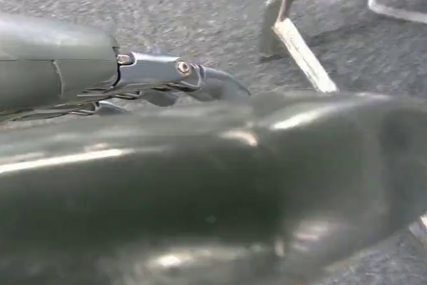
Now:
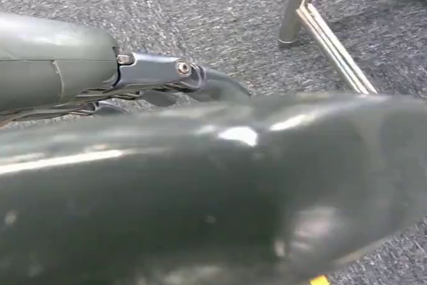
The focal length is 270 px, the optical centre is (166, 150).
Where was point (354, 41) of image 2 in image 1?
[332, 56]
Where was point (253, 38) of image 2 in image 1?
[235, 51]
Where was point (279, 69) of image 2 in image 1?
[259, 81]
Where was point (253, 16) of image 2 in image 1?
[234, 29]
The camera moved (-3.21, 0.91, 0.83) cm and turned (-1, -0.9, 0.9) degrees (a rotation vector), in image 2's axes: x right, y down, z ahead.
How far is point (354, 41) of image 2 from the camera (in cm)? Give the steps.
Match in image 1: (332, 56)
Lens distortion: small
Without the rotation = (332, 56) rotated by (1, 0.9, -0.9) degrees = (337, 47)
Shift in x = 337 − 354 = -17 px
Pixels from centre = 337 − 166 = 171 px
Depth = (focal length × move right − pixels from centre × move ahead) ÷ shift = (270 × (-3.21) − 171 × 0.83) ÷ (-17) = (-866.7 − 141.93) ÷ (-17) = -1008.63 ÷ (-17) = 59.3 cm
